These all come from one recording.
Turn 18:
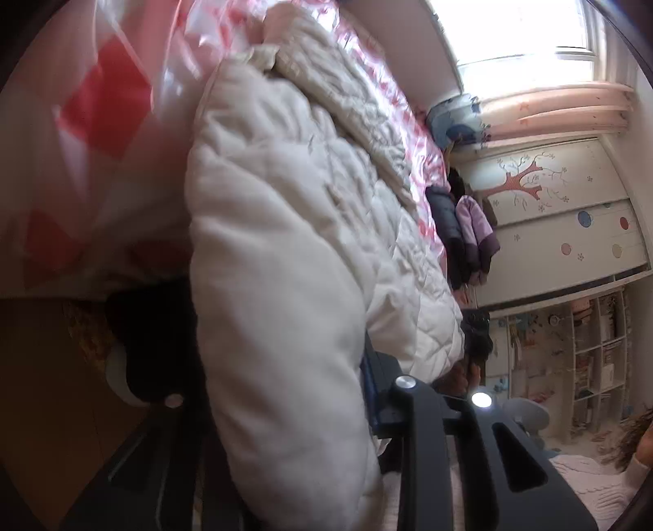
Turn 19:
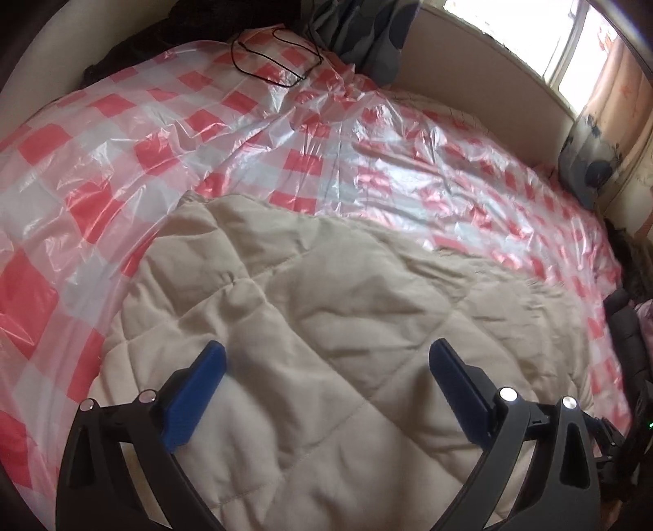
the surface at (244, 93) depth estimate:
0.36 m
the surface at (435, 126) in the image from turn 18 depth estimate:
1.24 m
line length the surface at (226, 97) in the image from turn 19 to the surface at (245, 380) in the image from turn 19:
0.46 m
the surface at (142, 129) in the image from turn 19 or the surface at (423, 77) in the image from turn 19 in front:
The surface at (142, 129) in the image from turn 19
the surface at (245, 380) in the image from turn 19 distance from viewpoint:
0.11 m
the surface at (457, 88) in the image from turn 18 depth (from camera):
1.05 m
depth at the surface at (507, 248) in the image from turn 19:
0.36 m
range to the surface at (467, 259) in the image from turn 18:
0.85 m
